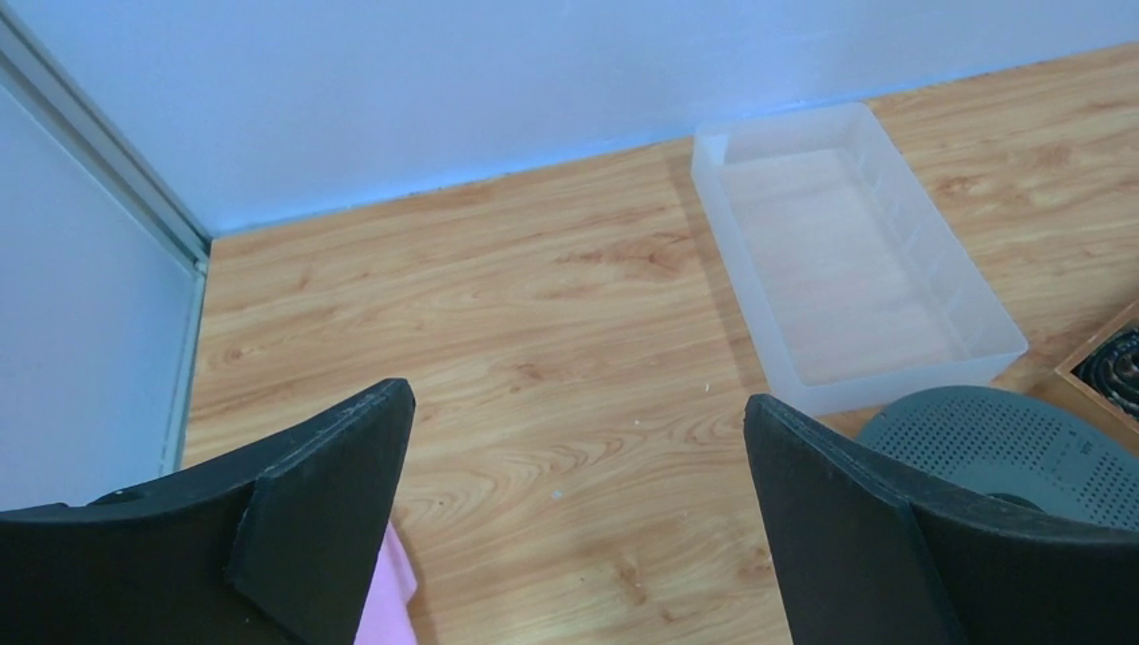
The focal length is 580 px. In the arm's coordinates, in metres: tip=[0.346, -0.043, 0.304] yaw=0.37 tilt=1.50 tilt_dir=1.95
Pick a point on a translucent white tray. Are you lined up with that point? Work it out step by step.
Translucent white tray: pixel (880, 323)
Spot straight below the gripper: (617, 612)
Error right in the picture ≈ 0.227 m
Error up in the picture ≈ 0.224 m
Picture right, in the arm's axes = (cos(yaw), sin(yaw)) = (cos(0.37), sin(0.37)) = (0.932, 0.362)
Picture up, in the arm's axes = (-sin(yaw), cos(yaw)) = (-0.362, 0.932)
Move = error right × picture right + error up × picture up = 0.227 × (0.932, 0.362) + 0.224 × (-0.362, 0.932) = (0.130, 0.291) m
Target = tip + move = (0.346, -0.043) + (0.130, 0.291) = (0.476, 0.248) m
Distance to move = √(0.130² + 0.291²) = 0.319 m
Lined up (within 0.02 m)? 0.319 ≥ 0.02, so no
